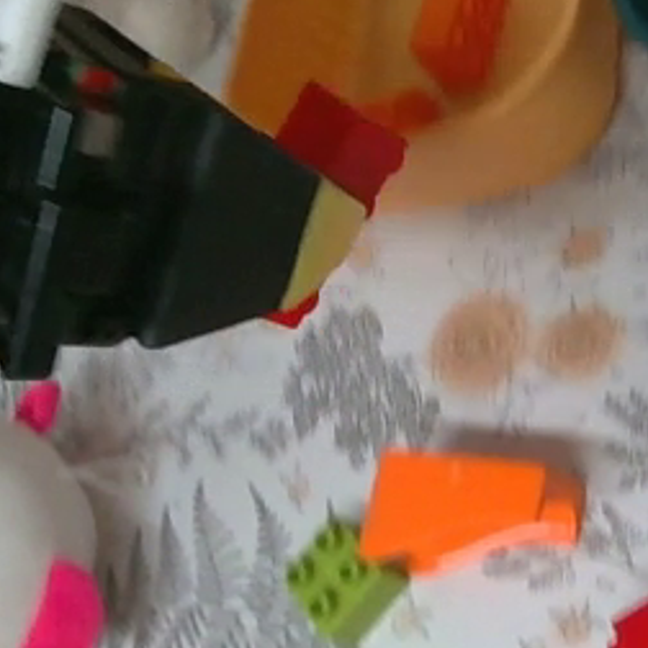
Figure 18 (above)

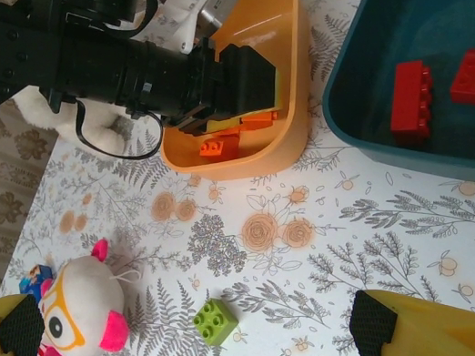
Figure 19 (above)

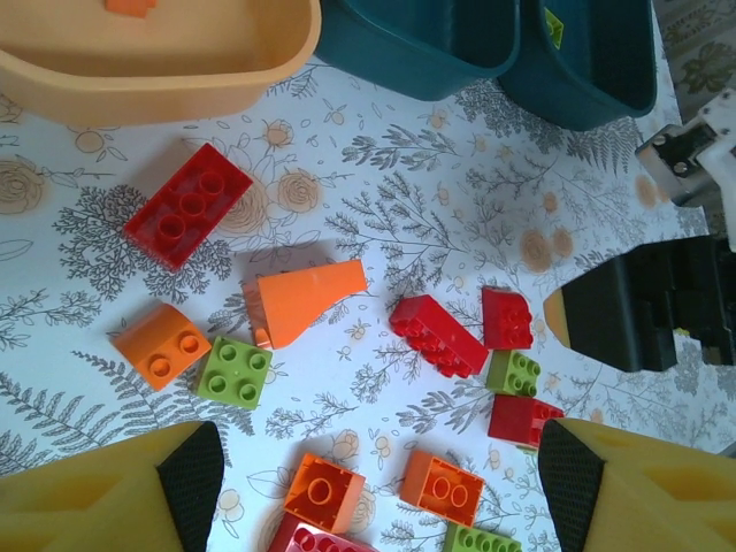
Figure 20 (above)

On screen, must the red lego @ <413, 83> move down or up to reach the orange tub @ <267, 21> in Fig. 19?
up
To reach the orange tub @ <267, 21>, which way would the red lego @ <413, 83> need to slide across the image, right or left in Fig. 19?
left
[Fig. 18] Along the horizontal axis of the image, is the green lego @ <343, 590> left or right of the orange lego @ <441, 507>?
left
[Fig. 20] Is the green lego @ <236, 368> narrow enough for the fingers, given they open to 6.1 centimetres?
yes
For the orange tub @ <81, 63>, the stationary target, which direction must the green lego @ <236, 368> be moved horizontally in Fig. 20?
left
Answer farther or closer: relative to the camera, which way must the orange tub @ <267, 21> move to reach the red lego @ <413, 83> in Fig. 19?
closer
